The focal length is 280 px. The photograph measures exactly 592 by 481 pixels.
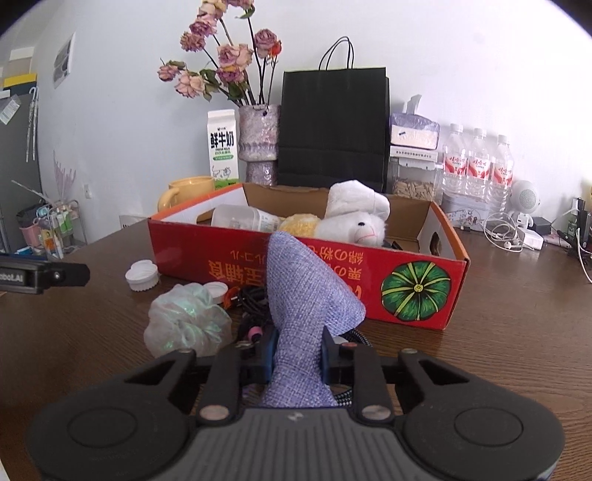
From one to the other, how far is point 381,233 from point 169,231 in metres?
0.217

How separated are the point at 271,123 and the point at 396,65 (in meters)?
0.351

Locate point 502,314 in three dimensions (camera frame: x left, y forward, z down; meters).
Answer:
(-0.224, 0.236, 0.052)

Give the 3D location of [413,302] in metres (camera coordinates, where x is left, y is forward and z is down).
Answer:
(-0.098, 0.215, 0.029)

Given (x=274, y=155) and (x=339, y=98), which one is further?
(x=274, y=155)

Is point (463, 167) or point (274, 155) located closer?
point (463, 167)

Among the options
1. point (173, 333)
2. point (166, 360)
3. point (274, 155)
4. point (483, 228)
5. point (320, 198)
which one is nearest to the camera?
point (166, 360)

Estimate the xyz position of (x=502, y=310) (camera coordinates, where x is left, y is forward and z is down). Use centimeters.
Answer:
(-22.9, 24.1, 4.9)

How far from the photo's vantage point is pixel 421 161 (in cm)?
47.9

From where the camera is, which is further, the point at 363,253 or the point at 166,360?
the point at 363,253

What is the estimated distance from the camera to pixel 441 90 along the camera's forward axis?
494mm

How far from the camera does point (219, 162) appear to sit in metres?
0.628

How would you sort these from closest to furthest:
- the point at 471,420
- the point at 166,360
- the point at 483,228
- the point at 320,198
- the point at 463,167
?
the point at 471,420, the point at 166,360, the point at 320,198, the point at 483,228, the point at 463,167

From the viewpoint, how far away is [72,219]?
1.271 metres

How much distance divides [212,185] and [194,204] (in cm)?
16.9

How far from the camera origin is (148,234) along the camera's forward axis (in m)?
0.443

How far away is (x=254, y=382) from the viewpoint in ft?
0.303

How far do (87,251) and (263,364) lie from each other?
0.466 metres

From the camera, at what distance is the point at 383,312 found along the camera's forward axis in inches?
9.02

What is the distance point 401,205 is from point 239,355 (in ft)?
1.215

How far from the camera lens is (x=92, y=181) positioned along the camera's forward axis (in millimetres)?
1188

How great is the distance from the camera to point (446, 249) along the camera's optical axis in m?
0.250

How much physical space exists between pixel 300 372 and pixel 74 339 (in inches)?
9.29
